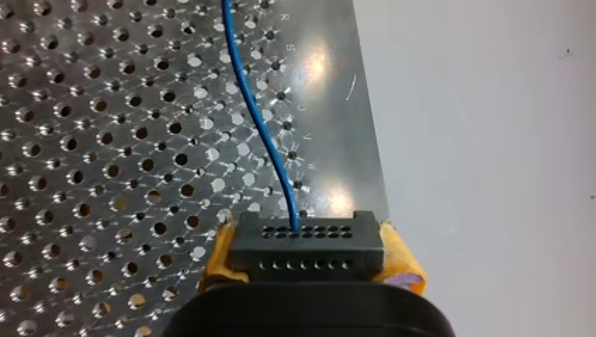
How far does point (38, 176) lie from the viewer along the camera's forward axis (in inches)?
9.69

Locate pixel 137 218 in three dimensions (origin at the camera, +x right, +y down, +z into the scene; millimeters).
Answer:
(-99, 23, 258)

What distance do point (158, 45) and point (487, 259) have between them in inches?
10.86

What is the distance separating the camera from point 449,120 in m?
0.311

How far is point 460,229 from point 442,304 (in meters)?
0.056

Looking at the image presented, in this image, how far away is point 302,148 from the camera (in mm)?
282

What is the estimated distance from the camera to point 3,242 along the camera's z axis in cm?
24.1

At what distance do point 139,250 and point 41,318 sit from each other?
0.213 ft

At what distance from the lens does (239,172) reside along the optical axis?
272mm

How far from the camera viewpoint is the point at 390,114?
0.300 metres

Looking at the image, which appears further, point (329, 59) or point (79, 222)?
point (329, 59)

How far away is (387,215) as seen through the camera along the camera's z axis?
295 millimetres

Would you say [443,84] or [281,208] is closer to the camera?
[281,208]

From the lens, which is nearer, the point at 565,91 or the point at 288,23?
the point at 288,23

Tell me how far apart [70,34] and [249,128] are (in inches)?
4.63

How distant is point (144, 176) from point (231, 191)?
5.3 centimetres

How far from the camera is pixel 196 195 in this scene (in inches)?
10.45

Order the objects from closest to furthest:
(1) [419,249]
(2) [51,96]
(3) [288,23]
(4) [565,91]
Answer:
(2) [51,96]
(3) [288,23]
(1) [419,249]
(4) [565,91]

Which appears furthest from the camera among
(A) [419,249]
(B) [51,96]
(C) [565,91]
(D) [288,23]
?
(C) [565,91]

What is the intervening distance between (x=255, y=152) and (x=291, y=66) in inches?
2.46

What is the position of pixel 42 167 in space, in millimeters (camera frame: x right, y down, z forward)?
(-149, -7, 246)

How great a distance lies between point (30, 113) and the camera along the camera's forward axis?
0.247 m

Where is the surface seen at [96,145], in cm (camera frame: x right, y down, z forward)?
(-12.1, -2.1, 25.3)
